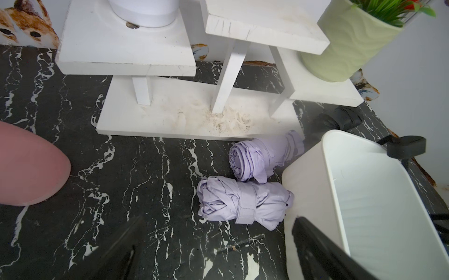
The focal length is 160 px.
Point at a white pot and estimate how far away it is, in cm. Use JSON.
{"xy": [145, 13], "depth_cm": 20.1}
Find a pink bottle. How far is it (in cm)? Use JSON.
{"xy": [35, 165], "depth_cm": 19.0}
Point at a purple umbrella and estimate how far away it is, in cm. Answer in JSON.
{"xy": [231, 199], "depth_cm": 24.3}
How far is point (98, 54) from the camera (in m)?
0.174
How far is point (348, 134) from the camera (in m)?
0.261
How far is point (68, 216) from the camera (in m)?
0.226
